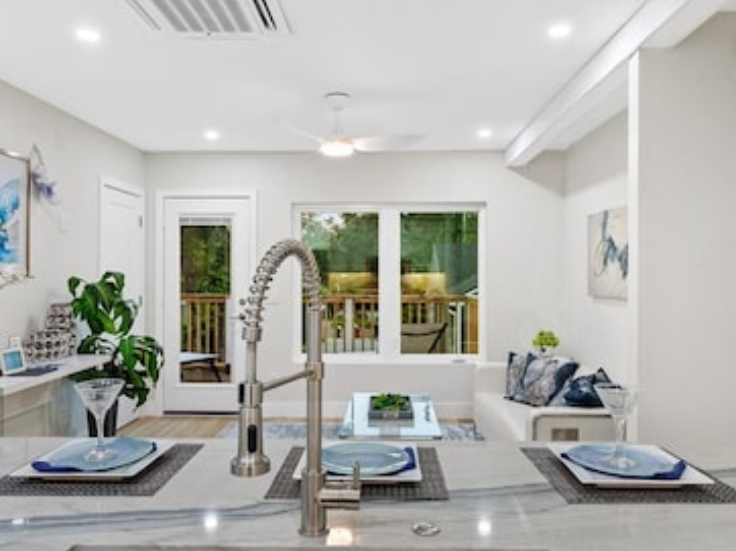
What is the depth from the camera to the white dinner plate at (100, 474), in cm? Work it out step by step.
Opposite edges: (8, 474), (174, 442)
Real size parallel to the image plane ~ 32.7 cm
Size in pixels = sqrt((174 - 8)**2 + (474 - 442)**2) = 169 px
Focal length ~ 650 px
Distance = focal length * real size / size in pixels = 650 * 32.7 / 169 = 125.8 cm
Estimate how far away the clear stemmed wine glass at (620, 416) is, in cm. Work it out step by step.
Opposite edges: (606, 383), (626, 466)
Real size parallel to the image plane ~ 18.1 cm
Size in pixels = sqrt((626 - 606)**2 + (466 - 383)**2) = 85 px
Distance = focal length * real size / size in pixels = 650 * 18.1 / 85 = 138.4 cm
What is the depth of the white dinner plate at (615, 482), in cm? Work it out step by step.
Opposite edges: (549, 447), (714, 482)
Real size parallel to the image plane ~ 30.9 cm
Size in pixels = sqrt((714 - 549)**2 + (482 - 447)**2) = 169 px
Distance = focal length * real size / size in pixels = 650 * 30.9 / 169 = 118.8 cm
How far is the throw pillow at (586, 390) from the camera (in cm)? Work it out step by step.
Opposite edges: (553, 403), (612, 383)
Real size parallel to the image plane ~ 35.2 cm
Size in pixels = sqrt((612 - 553)**2 + (403 - 383)**2) = 62 px
Distance = focal length * real size / size in pixels = 650 * 35.2 / 62 = 369.0 cm
